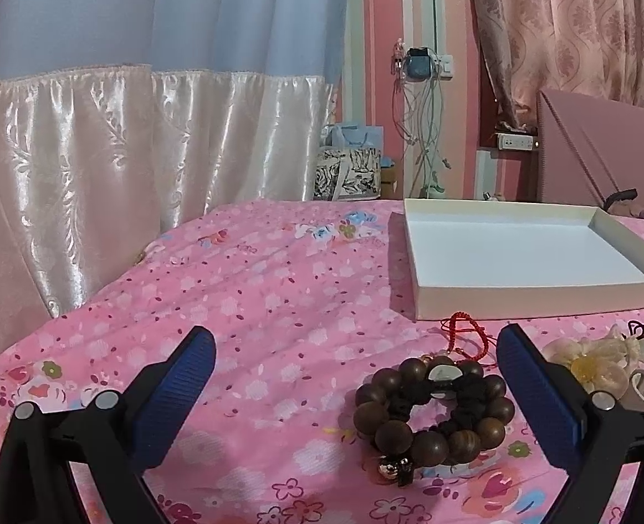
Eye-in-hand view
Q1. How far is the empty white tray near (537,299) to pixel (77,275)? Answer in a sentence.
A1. As the crow flies, the empty white tray near (537,299) to pixel (77,275) is 44.6 cm.

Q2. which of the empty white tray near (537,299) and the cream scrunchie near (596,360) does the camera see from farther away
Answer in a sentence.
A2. Comparing the cream scrunchie near (596,360) and the empty white tray near (537,299), the more distant object is the empty white tray.

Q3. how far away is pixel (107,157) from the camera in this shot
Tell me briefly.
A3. Along the camera's viewing axis, pixel (107,157) is 29.2 cm out.

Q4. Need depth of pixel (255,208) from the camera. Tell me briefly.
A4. Along the camera's viewing axis, pixel (255,208) is 54.5 cm out.

